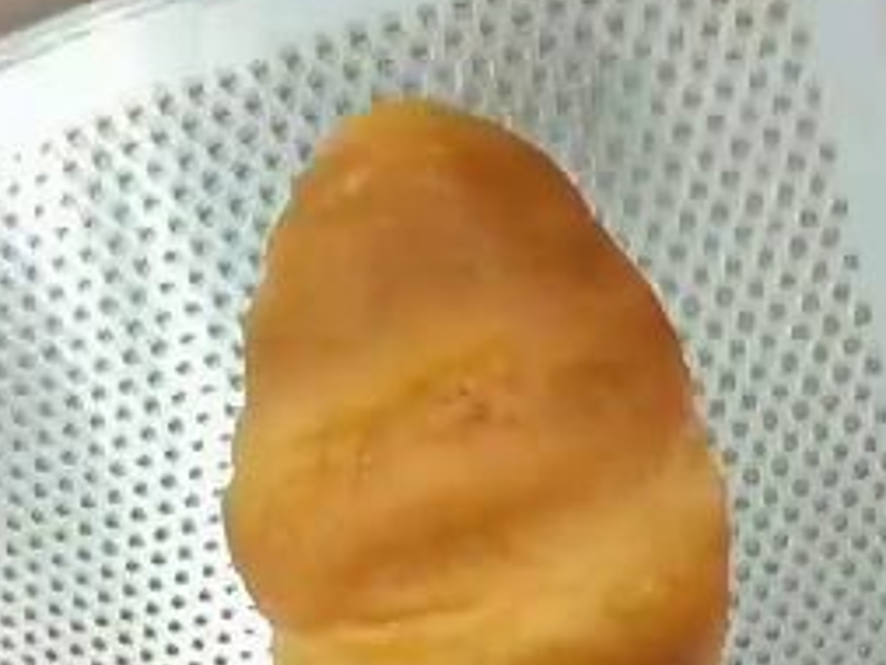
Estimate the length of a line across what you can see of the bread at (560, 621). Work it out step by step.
Physical size ≈ 4.0 cm
Opposite edges: (271, 621), (723, 621)
Apparent size = 723 - 271 = 452 px
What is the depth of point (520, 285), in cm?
10.3
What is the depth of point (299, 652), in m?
0.105
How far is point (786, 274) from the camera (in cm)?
30.3
